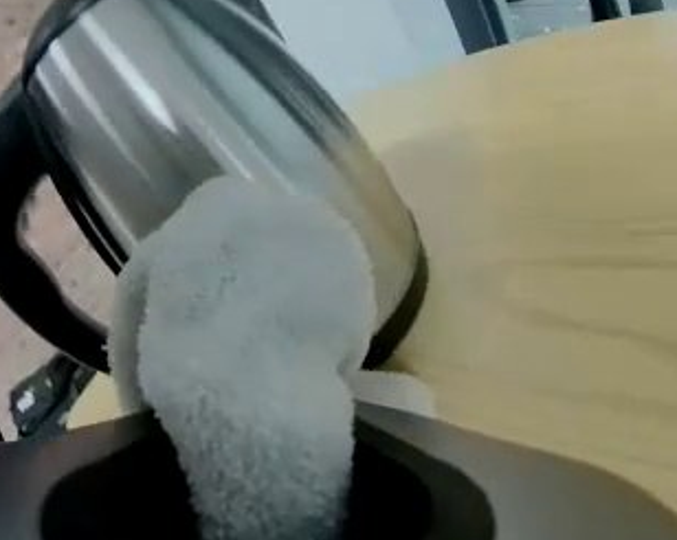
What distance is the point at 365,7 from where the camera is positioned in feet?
1.810

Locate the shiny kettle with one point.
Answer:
[161, 119]

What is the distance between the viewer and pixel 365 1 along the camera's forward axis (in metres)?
0.541

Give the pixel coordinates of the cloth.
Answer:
(242,374)

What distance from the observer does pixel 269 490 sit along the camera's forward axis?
68 mm

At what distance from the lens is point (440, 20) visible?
0.649m
